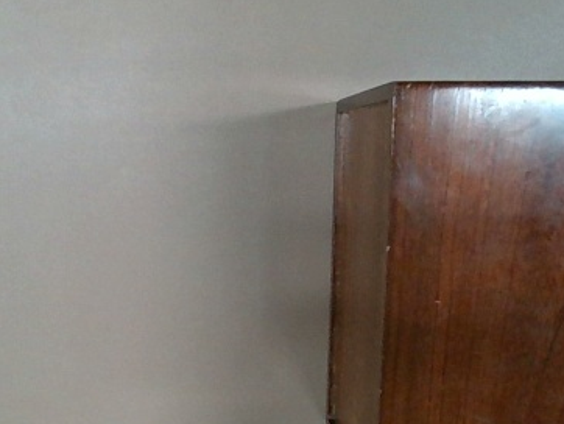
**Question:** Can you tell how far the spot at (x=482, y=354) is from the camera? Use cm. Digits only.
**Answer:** 44.6

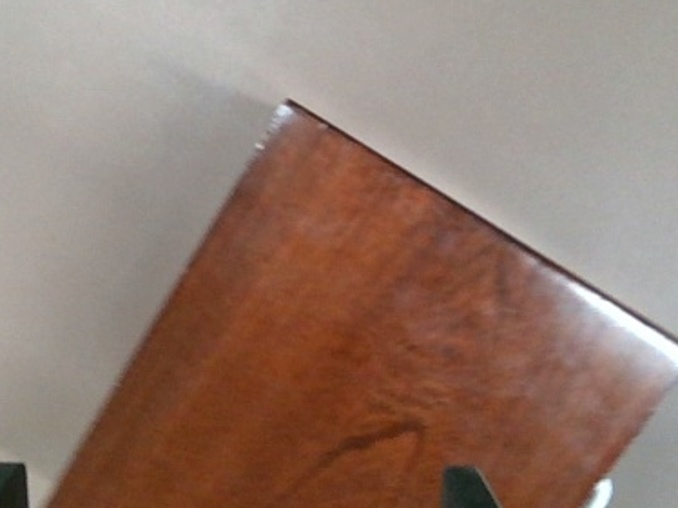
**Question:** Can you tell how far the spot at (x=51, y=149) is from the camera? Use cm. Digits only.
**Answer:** 60.1

